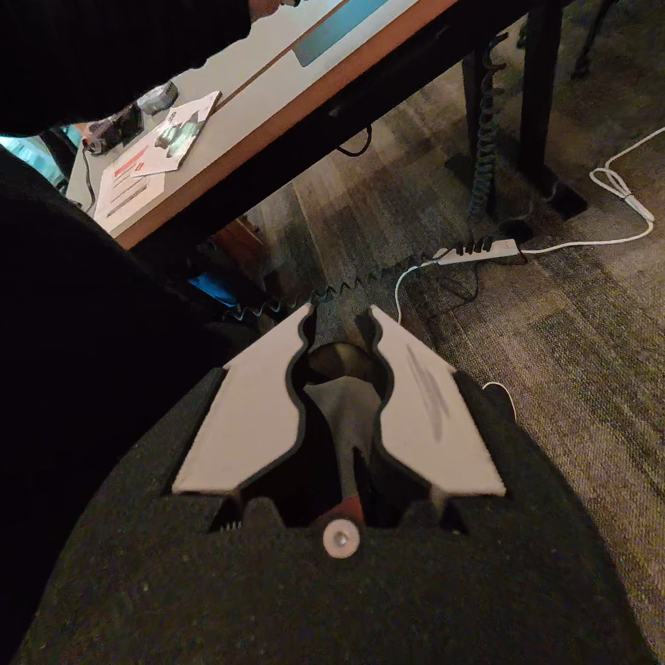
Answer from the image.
The range from the camera to the spot at (x=463, y=154) is 138.4 centimetres.
Taking the spot at (x=411, y=361) as the reference, the spot at (x=12, y=539) is farther away by 3.7 centimetres.
The spot at (x=31, y=459) sits 14.8 centimetres from the camera.
The spot at (x=17, y=245) has a depth from the camera of 17.7 centimetres.
The segment joining the spot at (x=320, y=420) and the spot at (x=411, y=361) has a length of 24.2 centimetres.
The estimated depth of the spot at (x=40, y=128) from the camera is 32.6 centimetres.
